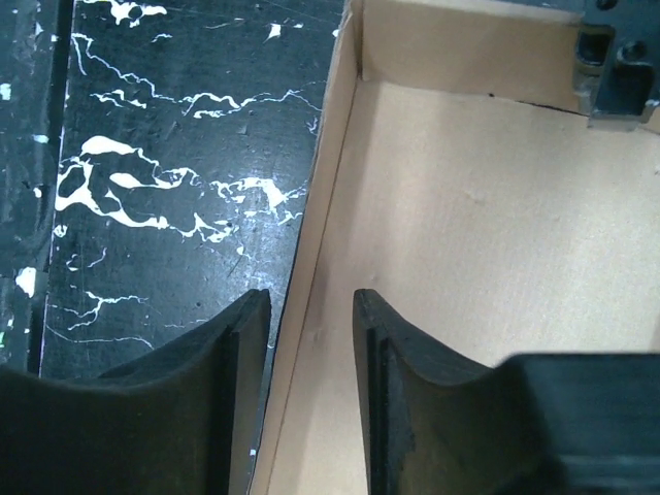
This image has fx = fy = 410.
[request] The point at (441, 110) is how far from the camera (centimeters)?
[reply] 17.9 centimeters
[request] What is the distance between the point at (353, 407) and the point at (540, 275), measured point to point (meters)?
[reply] 0.107 meters
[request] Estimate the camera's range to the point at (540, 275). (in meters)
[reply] 0.183 meters
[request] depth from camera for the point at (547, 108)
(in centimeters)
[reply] 17.7 centimeters
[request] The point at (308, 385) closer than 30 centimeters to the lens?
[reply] yes
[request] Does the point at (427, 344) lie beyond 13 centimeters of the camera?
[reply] no
